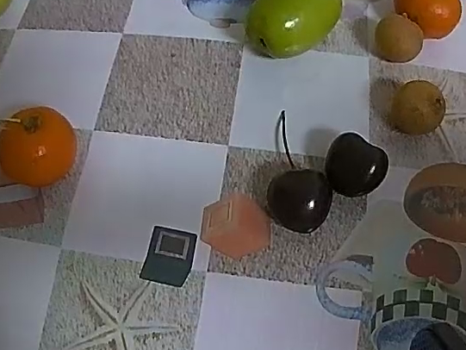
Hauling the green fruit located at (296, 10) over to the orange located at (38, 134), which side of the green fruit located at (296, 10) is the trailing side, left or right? Right
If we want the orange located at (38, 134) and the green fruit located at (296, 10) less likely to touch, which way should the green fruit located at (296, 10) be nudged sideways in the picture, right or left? Right
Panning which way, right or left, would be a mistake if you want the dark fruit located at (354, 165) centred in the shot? Left
